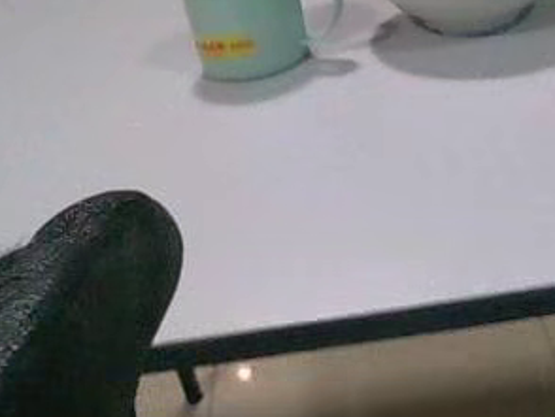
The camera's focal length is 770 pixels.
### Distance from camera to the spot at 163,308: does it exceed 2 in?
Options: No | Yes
Yes

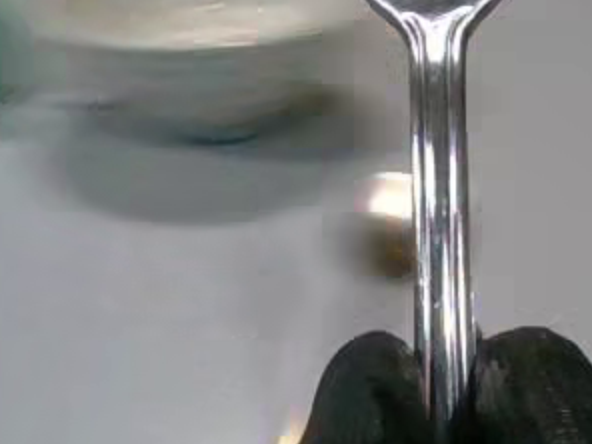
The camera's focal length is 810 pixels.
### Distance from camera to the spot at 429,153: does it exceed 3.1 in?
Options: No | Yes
Yes

